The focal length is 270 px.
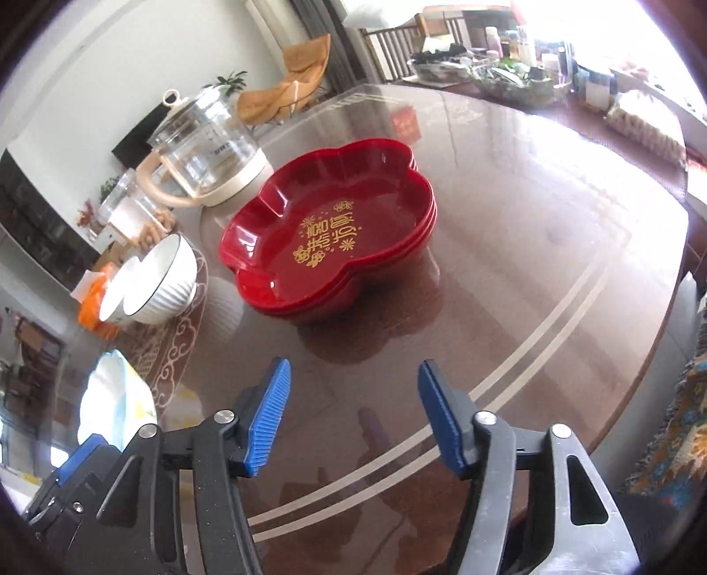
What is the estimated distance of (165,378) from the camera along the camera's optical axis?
23.7cm

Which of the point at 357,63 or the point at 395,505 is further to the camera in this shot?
the point at 357,63

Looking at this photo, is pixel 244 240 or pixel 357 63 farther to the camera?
pixel 357 63

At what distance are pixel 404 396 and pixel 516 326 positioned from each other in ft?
0.272

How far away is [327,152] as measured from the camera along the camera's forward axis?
9.50 inches

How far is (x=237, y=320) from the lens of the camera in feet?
0.785

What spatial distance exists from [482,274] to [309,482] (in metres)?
0.180

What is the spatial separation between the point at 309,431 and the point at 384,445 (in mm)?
51

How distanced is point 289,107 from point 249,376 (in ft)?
6.199

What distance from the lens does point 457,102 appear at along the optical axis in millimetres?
333

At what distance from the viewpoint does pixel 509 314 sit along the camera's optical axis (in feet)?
0.501

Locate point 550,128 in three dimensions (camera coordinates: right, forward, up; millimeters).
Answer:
(258, 230, 210)

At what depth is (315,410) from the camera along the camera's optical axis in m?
0.167

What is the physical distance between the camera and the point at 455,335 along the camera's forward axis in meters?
0.160

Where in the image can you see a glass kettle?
(207, 150)

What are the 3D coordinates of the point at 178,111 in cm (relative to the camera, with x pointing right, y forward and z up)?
(-26.2, 28.4, 27.6)

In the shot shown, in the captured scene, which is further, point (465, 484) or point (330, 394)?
point (330, 394)

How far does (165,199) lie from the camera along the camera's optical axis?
0.383 meters
